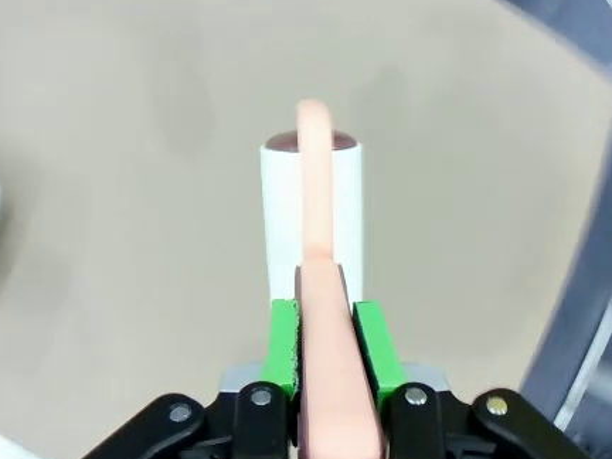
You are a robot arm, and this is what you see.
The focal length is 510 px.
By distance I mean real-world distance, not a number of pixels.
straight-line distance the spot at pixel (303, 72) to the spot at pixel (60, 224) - 25 cm
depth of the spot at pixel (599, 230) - 139 cm
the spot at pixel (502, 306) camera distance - 47 cm
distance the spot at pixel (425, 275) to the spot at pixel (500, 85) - 20 cm
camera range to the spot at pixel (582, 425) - 141 cm
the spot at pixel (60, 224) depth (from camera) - 40 cm
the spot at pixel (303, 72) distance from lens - 43 cm
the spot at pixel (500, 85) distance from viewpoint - 46 cm
